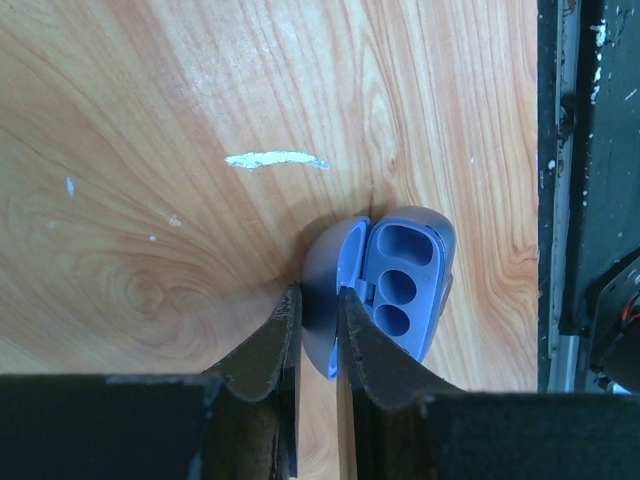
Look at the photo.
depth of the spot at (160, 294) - 131mm.
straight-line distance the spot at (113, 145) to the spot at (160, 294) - 47mm.
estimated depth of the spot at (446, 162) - 168mm.
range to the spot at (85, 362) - 129mm.
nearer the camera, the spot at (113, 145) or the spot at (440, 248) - The spot at (113, 145).
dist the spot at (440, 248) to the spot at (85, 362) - 115mm.
